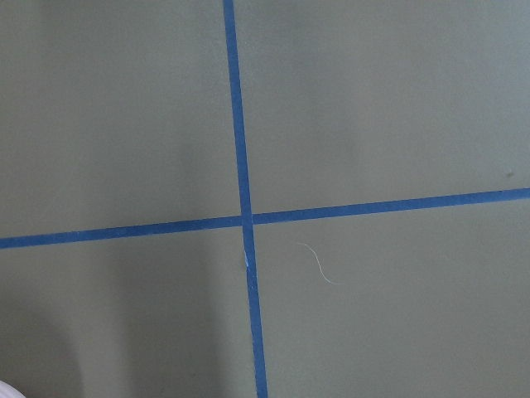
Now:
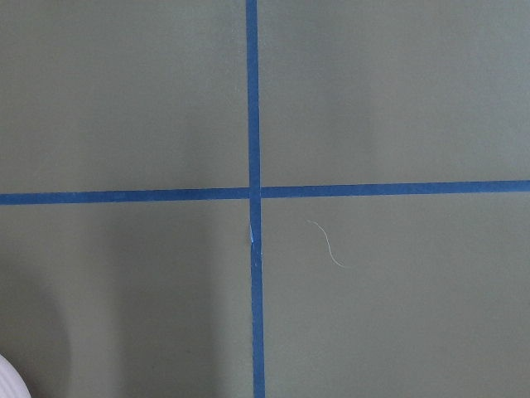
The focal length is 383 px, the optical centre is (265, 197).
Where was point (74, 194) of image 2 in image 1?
[78, 233]
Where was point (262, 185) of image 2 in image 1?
[253, 212]
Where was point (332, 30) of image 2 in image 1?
[308, 66]
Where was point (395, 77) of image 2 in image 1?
[369, 104]
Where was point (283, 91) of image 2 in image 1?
[267, 124]
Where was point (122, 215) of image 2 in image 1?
[125, 250]
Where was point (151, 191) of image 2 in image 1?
[150, 225]
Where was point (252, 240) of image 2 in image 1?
[247, 265]
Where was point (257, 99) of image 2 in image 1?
[243, 134]
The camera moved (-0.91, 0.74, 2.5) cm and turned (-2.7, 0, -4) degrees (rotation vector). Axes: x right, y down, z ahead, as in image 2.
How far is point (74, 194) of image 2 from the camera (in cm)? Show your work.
Match in image 1: (78, 233)
Lens distortion: small
Without the rotation = (78, 233) rotated by (2.7, 0, 4) degrees = (77, 202)
Disparity in y = 202 − 194 = 8 px, too small to triangulate
Estimated depth ≈ 34.3 cm
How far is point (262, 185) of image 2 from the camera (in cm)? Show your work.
Match in image 1: (253, 212)
Lens distortion: small
Without the rotation = (253, 212) rotated by (2.7, 0, 4) degrees = (253, 193)
Disparity in x = 253 − 262 = -9 px, too small to triangulate
Estimated depth ≈ 34.5 cm
